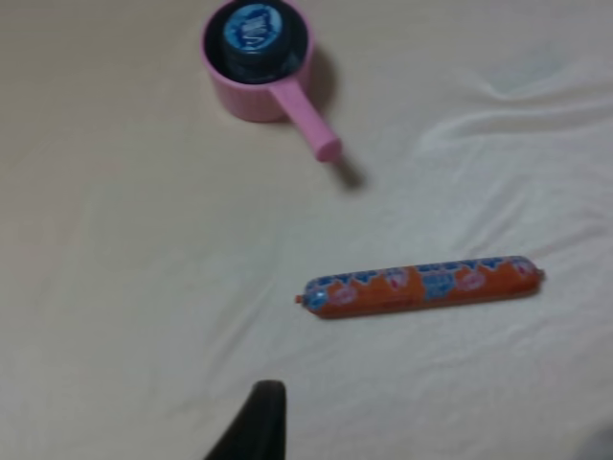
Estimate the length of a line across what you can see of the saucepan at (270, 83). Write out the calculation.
Physical size ≈ 7.5 cm
Endpoints: (219, 98), (309, 73)
Size in pixels = √((309 - 219)² + (98 - 73)²) = 93 px
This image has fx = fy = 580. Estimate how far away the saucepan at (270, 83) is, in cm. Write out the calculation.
Depth = focal length × physical size / size in pixels = 580 × 7.5 / 93 = 46.8 cm
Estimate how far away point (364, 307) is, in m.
0.405
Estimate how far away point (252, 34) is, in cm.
40.6
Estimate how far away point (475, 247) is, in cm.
43.8
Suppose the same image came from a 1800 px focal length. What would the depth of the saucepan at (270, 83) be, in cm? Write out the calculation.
Depth = focal length × physical size / size in pixels = 1800 × 7.5 / 93 = 145.2 cm
